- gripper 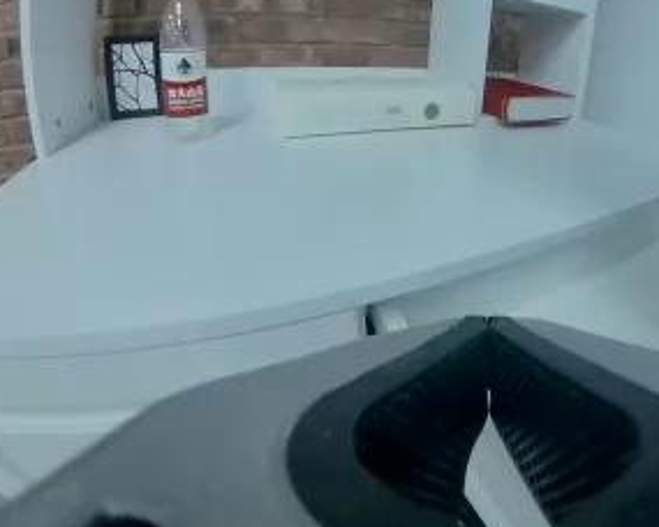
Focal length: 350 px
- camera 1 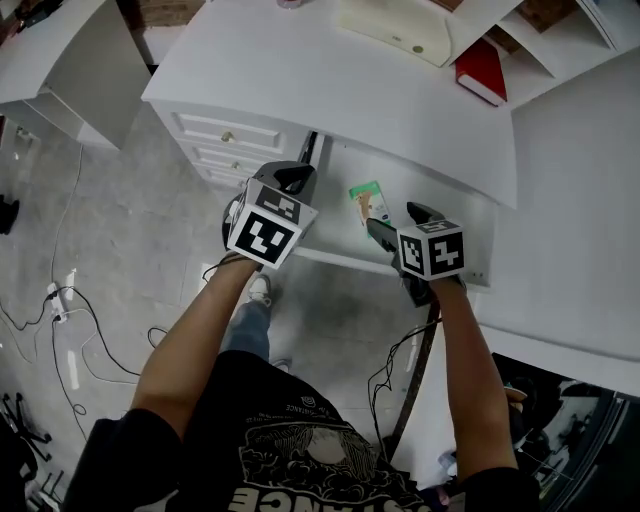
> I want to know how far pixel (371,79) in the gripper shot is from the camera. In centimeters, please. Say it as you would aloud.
Sixty centimetres.
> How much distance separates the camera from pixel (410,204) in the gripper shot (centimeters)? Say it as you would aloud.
Thirty-two centimetres.
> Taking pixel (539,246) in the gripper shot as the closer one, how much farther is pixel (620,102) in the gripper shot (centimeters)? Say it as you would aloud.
Forty-five centimetres.
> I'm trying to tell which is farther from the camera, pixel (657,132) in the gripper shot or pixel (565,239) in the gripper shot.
Pixel (657,132) in the gripper shot.
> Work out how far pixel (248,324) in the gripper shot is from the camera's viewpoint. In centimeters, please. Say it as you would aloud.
Twenty-three centimetres.
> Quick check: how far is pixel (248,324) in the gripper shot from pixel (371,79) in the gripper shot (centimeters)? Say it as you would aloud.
Fifty-four centimetres.
